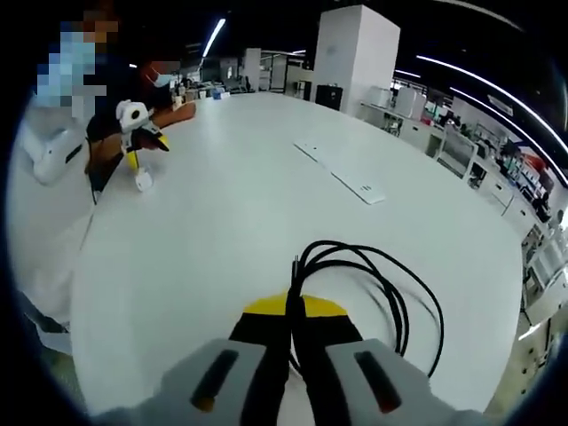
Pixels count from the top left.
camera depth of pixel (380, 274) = 21.3 centimetres.
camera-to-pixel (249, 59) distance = 466.5 centimetres.
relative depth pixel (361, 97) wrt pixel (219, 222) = 217.7 centimetres.
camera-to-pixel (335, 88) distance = 236.3 centimetres.
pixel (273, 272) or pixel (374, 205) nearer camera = Pixel (273, 272).
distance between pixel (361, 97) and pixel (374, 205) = 298.2 centimetres.
